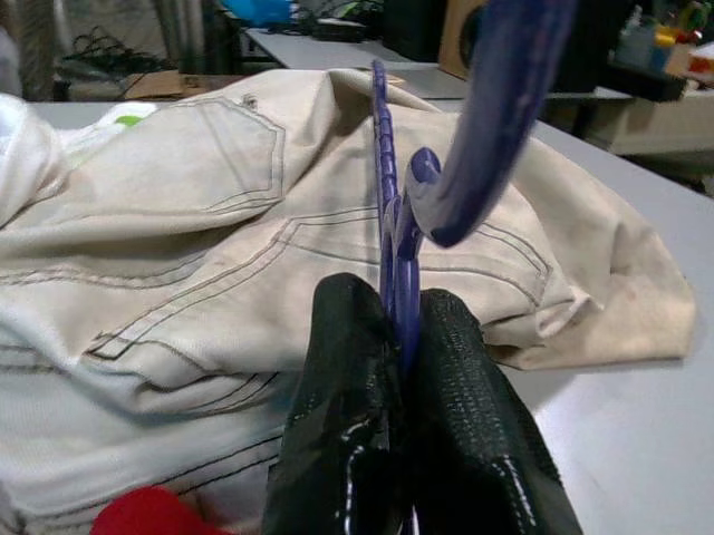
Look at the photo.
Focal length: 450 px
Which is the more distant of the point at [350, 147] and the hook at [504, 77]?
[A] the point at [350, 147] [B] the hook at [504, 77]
A
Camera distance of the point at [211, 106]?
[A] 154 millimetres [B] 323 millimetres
B
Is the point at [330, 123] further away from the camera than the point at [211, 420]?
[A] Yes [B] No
A
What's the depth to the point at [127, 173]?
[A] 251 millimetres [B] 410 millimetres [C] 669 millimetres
A
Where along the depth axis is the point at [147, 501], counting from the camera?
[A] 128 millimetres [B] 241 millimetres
A
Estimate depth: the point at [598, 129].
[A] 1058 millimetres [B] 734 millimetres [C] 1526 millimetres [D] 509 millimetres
A
